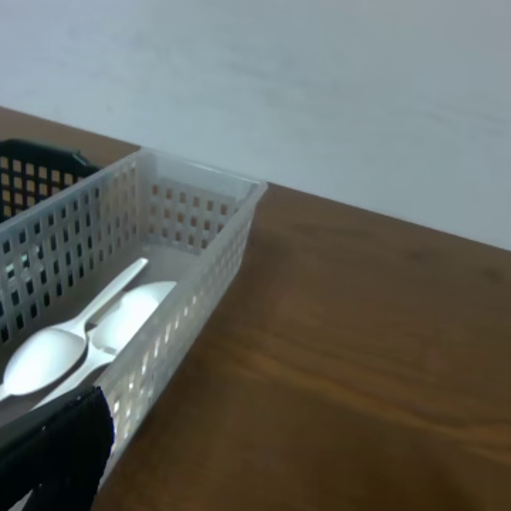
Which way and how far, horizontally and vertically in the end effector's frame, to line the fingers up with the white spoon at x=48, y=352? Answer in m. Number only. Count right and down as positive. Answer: -0.17, 0.10
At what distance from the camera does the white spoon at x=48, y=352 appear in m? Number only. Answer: 0.29
